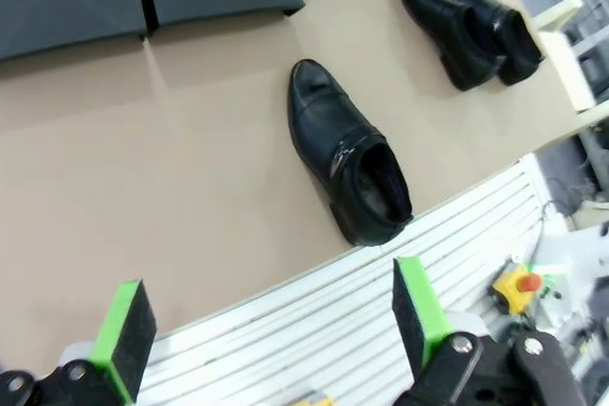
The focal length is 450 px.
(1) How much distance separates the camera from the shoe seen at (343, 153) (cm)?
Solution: 53.3 centimeters or so.
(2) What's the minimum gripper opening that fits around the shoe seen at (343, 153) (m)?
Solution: About 0.105 meters, judging by the image.
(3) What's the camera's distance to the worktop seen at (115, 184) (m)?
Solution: Maybe 0.511 meters.
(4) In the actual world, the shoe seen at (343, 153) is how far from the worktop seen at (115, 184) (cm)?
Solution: 27.6 centimeters or so.
